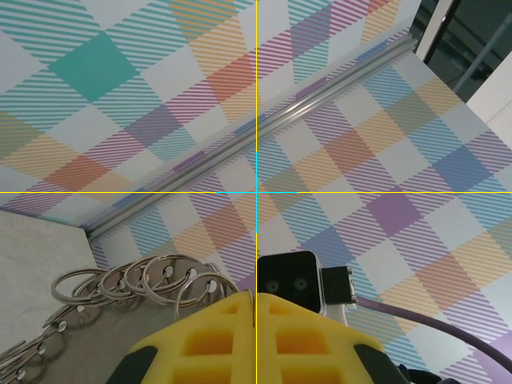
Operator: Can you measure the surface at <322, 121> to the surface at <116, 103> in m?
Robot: Around 0.494 m.
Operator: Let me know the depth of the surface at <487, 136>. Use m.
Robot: Around 0.707 m.
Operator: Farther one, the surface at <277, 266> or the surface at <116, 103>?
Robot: The surface at <116, 103>.
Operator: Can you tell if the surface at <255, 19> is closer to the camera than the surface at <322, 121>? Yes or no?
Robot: Yes.
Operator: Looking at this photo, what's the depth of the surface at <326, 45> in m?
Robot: Around 0.660 m.
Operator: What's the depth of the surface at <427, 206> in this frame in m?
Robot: Around 0.696 m.
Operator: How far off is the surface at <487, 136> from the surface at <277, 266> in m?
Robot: Around 0.746 m.
